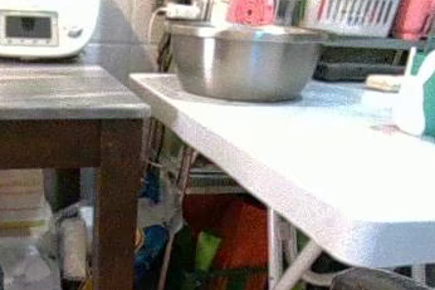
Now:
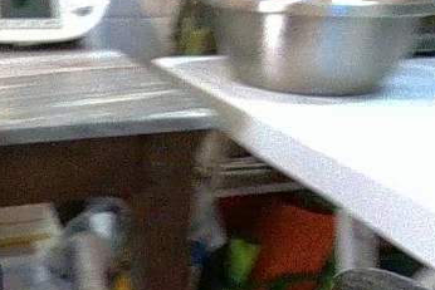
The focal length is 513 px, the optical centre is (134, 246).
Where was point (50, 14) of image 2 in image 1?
[49, 35]
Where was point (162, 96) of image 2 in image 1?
[120, 95]
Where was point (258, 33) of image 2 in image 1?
[197, 52]
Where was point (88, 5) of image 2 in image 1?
[79, 30]
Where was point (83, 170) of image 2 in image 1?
[52, 144]
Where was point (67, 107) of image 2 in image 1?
[43, 98]
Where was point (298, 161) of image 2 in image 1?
[206, 141]
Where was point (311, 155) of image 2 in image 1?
[212, 136]
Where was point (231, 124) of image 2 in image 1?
[172, 120]
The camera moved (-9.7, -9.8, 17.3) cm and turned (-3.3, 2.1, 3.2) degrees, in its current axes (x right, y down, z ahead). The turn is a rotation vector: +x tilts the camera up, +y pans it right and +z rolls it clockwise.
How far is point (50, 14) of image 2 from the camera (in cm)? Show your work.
In image 1: (49, 35)
Lens distortion: small
Corrected for the turn = (49, 35) rotated by (3.3, -2.1, -3.2) degrees = (14, 4)
Shift in x = 14 - 50 = -36 px
Pixels from centre = 14 - 134 = -120 px
Depth = (focal length × move right - pixels from centre × move ahead) / shift = (513 × (-9.7) - (-120) × 17.3) / (-36) = (-4976.1 - (-2076)) / (-36) = -2900.1 / (-36) = 80.6 cm
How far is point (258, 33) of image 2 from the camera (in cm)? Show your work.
In image 1: (197, 52)
Lens distortion: small
Corrected for the turn = (197, 52) rotated by (3.3, -2.1, -3.2) degrees = (167, 15)
Shift in x = 167 - 258 = -91 px
Pixels from centre = 167 - 134 = 33 px
Depth = (focal length × move right - pixels from centre × move ahead) / shift = (513 × (-9.7) - 33 × 17.3) / (-91) = (-4976.1 - 570.9) / (-91) = -5547 / (-91) = 61.0 cm
